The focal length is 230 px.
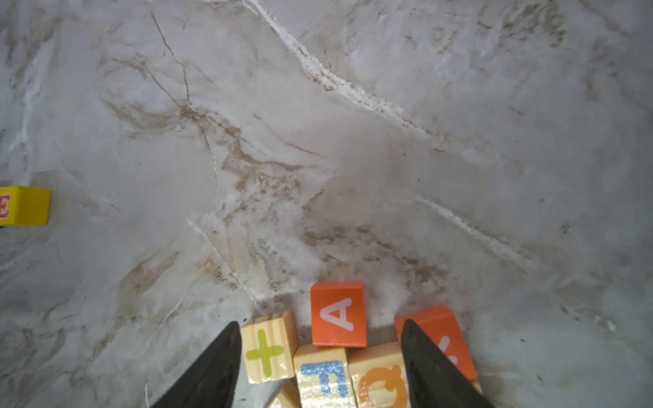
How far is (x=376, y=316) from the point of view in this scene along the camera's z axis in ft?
0.440

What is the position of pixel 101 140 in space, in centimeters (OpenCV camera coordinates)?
(-18.6, -4.9, 19.3)

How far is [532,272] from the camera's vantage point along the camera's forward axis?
120mm

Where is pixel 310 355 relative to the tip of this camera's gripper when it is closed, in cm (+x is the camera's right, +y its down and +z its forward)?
(-0.7, 2.8, 3.0)

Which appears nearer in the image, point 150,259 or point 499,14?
point 499,14

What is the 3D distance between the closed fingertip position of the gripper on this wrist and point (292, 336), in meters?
0.048

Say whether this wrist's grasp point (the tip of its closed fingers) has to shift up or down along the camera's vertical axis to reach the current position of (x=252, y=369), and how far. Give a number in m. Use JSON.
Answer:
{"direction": "down", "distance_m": 0.038}

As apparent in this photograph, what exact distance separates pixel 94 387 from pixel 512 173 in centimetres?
31.0

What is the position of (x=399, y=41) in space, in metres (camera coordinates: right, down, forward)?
(0.051, -0.099, 0.150)

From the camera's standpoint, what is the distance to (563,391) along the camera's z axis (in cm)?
11.2

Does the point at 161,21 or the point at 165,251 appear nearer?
the point at 165,251

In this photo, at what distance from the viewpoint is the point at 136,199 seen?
0.178m

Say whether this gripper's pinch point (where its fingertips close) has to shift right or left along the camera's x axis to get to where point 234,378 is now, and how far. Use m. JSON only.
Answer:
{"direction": "left", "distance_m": 0.034}

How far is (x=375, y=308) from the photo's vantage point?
0.135 meters

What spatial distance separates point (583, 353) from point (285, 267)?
0.523 feet

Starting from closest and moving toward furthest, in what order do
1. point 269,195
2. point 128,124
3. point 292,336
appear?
1. point 292,336
2. point 269,195
3. point 128,124

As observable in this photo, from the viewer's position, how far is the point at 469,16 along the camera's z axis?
14.2cm

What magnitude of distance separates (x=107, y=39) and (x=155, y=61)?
6.1 centimetres

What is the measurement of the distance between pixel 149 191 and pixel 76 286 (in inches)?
3.68

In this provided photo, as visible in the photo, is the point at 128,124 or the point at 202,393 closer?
the point at 202,393

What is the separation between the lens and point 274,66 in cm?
16.7

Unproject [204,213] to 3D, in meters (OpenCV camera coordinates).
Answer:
(-0.085, 0.007, 0.165)

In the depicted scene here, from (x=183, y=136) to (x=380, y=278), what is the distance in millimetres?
173

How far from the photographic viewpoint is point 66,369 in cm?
17.3

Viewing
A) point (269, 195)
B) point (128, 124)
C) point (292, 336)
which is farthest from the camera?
point (128, 124)

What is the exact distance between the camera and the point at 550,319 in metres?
0.117

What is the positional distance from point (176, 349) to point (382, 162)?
0.599ft
